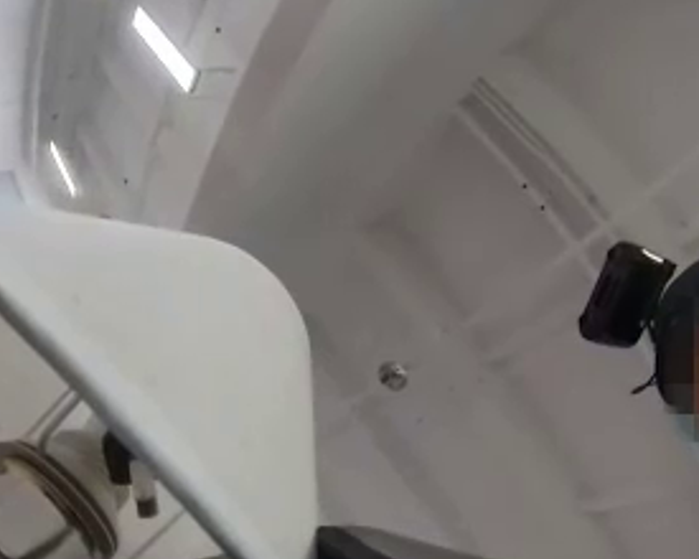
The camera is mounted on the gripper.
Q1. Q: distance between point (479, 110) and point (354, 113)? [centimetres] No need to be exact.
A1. Just about 84 centimetres.

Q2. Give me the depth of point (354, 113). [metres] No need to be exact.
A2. About 1.79 metres from the camera.

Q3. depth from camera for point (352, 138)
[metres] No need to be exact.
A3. About 1.96 metres from the camera.

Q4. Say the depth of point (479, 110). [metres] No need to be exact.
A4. Around 2.18 metres.

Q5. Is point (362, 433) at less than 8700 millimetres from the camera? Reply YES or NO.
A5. YES

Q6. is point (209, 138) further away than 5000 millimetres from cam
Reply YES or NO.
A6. NO

